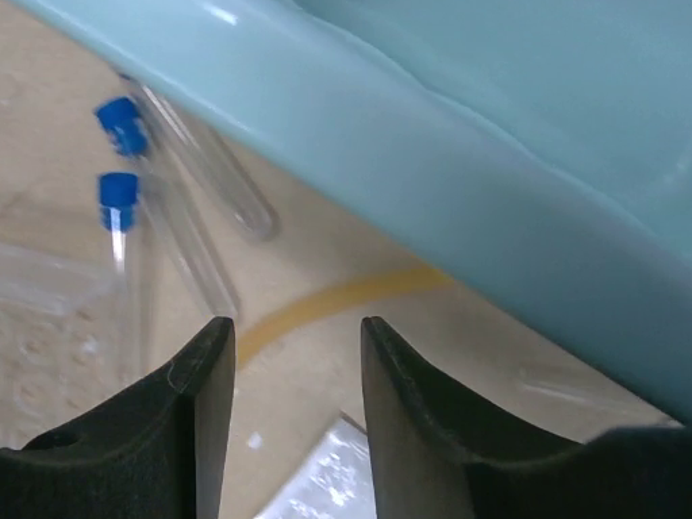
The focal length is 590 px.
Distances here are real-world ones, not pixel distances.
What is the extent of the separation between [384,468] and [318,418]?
0.11 metres

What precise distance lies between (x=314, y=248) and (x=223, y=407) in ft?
0.28

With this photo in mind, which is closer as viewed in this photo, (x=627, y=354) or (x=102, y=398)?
(x=627, y=354)

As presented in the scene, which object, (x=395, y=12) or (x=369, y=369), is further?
(x=395, y=12)

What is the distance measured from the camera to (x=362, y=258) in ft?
0.65

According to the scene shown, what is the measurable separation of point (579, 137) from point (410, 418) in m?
0.13

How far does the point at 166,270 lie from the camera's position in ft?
0.67

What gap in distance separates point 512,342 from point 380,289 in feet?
0.16

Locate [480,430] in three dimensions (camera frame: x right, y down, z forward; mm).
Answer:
(17, 22, 78)

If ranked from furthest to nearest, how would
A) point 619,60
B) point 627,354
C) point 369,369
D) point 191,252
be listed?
1. point 191,252
2. point 619,60
3. point 369,369
4. point 627,354

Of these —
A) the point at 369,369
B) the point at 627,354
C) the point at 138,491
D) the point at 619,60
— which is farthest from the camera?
the point at 619,60

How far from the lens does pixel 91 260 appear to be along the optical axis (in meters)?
0.20

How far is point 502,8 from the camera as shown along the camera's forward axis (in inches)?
6.94

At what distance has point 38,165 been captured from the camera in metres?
0.20

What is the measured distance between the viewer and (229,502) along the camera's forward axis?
22.4 cm

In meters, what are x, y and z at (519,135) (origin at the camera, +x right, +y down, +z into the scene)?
(0.053, -0.038, 0.184)

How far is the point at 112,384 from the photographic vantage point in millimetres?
216

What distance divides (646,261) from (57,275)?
0.19 meters

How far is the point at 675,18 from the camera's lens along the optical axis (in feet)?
0.57

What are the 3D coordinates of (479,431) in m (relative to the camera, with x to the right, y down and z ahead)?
(0.017, 0.023, 0.078)

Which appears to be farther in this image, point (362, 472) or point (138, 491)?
point (362, 472)

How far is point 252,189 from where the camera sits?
0.20 metres

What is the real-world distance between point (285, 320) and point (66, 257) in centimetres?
8.3
